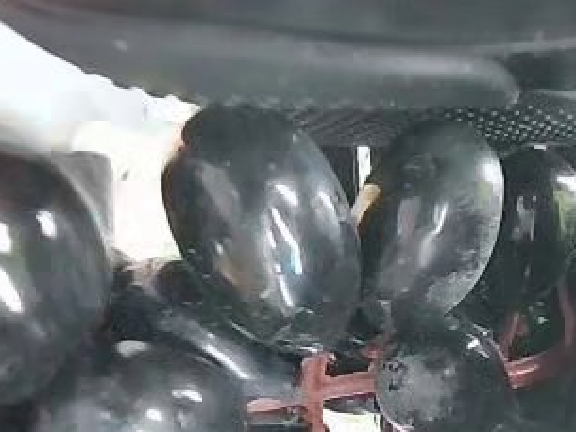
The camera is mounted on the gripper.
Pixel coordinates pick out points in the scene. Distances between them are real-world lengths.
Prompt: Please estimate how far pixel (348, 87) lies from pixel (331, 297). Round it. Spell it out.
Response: One inch.

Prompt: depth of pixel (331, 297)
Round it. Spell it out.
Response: Three inches.

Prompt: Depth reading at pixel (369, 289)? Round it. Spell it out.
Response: Three inches.

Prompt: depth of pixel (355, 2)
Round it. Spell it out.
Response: Two inches.

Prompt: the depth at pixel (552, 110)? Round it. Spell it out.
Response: Three inches.

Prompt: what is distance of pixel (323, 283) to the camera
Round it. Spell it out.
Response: Three inches.

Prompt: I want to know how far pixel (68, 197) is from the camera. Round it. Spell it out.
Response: Three inches.

